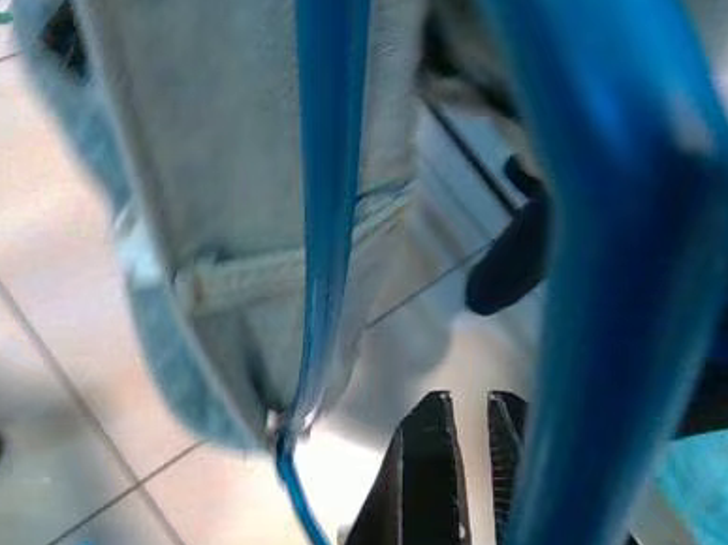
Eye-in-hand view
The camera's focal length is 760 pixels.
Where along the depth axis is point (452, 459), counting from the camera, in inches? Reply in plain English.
I'd say 3 inches.

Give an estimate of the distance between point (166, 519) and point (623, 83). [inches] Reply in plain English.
It's about 34 inches.

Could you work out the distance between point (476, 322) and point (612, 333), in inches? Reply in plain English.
I'd say 37 inches.

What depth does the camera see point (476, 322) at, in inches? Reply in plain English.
That's 39 inches.

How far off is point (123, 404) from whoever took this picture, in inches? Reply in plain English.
Close to 34 inches.

